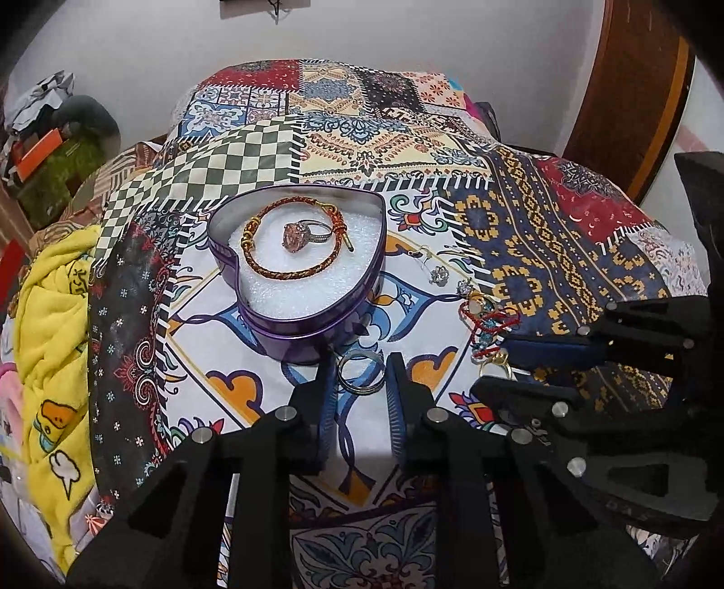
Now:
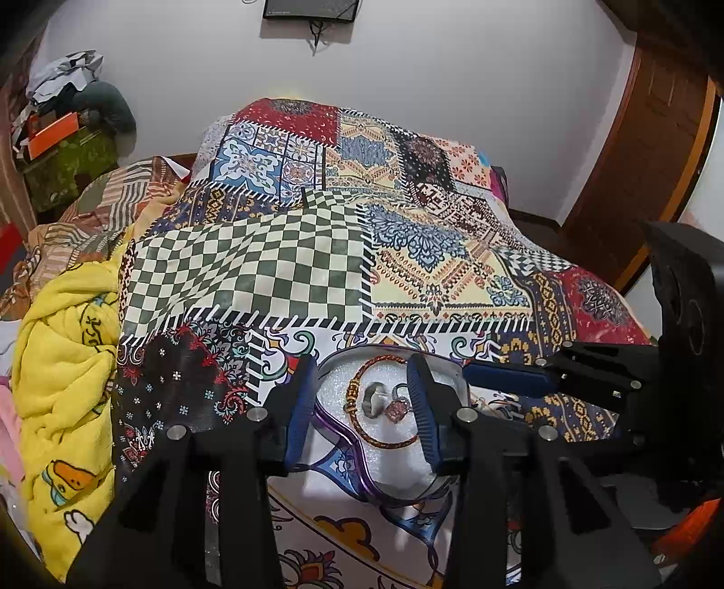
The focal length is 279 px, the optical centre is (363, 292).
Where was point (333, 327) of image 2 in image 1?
hidden
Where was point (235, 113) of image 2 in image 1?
[200, 83]
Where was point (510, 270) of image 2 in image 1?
[466, 146]
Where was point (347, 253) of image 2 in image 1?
[277, 140]
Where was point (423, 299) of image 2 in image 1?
[354, 164]
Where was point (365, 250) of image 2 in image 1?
[295, 136]
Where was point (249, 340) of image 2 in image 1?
[183, 222]
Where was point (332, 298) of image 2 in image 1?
[262, 177]
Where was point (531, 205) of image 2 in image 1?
[526, 140]
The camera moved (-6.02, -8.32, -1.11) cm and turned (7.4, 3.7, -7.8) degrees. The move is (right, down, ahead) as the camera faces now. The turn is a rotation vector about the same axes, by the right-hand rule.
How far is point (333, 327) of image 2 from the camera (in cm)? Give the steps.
In image 1: hidden, so can't triangulate
Depth ≈ 20.6 cm
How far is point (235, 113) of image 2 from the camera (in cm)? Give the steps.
In image 1: (200, 83)
Lens distortion: too large to triangulate
Depth ≈ 46.9 cm
